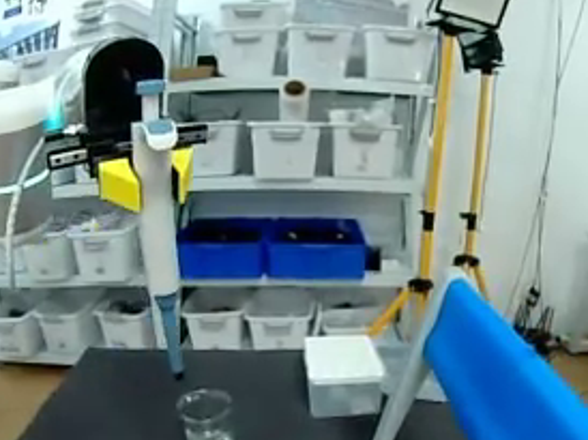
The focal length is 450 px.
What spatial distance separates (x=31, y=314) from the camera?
6.717ft

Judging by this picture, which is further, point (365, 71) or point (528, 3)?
point (528, 3)

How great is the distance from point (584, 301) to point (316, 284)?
73.61 inches

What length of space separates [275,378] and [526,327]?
2.317m

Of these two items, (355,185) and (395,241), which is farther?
(395,241)

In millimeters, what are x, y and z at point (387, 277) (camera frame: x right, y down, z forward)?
(407, 251, 1939)

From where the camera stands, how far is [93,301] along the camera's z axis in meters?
2.200

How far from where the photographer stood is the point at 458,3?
1.502 meters

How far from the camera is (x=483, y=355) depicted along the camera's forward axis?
24.7 centimetres

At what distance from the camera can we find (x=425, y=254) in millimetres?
1796

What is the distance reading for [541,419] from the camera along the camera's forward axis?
0.168 meters

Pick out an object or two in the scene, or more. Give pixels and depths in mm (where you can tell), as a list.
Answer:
- beaker [204,428]
- blue bar [509,415]: 194 mm

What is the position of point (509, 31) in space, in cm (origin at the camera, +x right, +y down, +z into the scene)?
(112.8, -112.9, 220.4)

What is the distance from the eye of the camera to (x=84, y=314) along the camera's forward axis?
2.077 meters

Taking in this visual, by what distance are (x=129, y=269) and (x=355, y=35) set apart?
1414 mm

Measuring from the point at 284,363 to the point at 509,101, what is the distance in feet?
7.046

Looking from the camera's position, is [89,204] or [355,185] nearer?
[355,185]

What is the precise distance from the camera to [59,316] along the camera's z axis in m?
2.020
